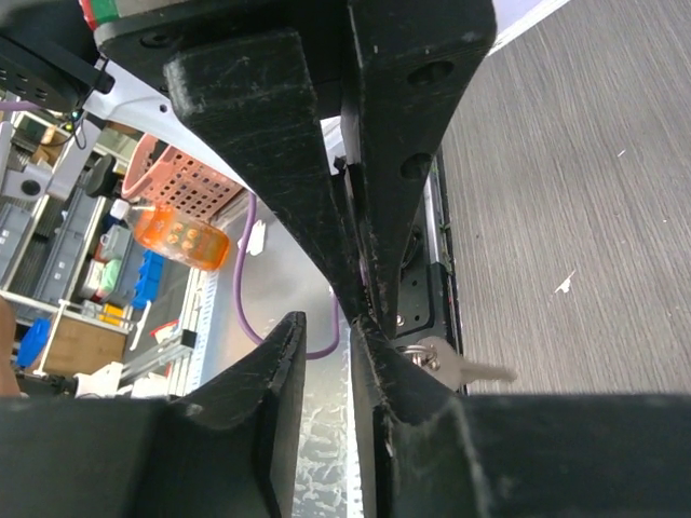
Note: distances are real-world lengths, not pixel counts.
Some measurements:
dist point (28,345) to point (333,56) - 376.7 cm
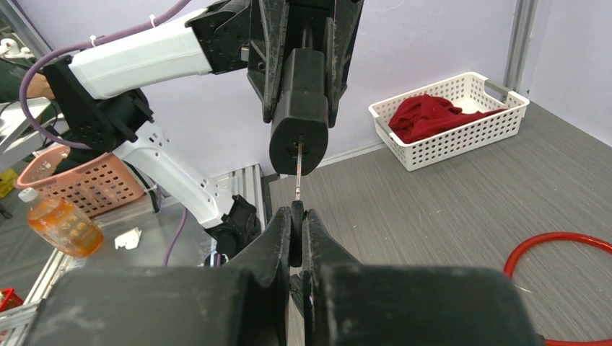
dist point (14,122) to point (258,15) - 48.7 cm
